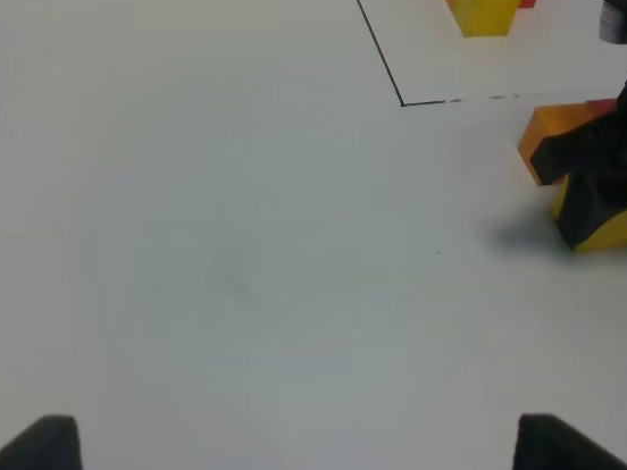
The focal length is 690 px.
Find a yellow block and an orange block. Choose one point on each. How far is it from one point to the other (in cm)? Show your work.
Yellow block: pixel (485, 15), depth ~ 57.0 cm
Orange block: pixel (550, 120), depth ~ 47.2 cm
Difference across the image ~ 10.7 cm
Depth difference = 57.0 - 47.2 = 9.8 cm
Total distance = sqrt(difference across the image**2 + depth difference**2) = sqrt(10.7**2 + 9.8**2) = 14.5 cm
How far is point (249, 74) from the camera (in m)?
0.55
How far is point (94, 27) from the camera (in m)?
0.57
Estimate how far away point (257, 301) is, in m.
0.42
